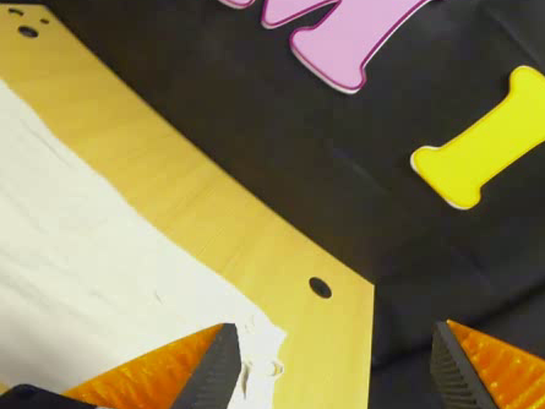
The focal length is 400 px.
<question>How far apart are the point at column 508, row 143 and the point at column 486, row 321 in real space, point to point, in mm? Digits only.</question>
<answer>563</answer>
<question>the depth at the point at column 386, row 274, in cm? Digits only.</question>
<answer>87.7</answer>
